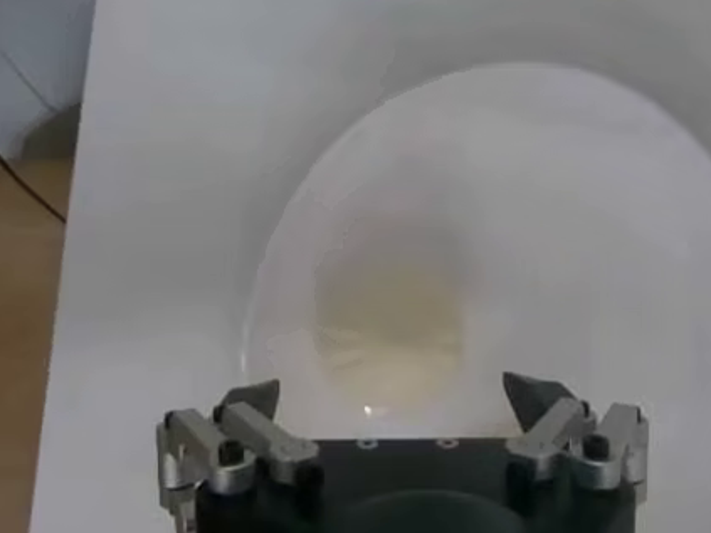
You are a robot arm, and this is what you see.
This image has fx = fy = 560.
Compute the depth of pixel (x=557, y=194) in camera coordinates. In centimetres, please.
Answer: 31.5
What distance separates the baozi near (x=390, y=320) from the camera (centimetres)?
Answer: 30.7
How far does the camera sit from pixel (x=518, y=296) (centimetres)?
Answer: 31.9
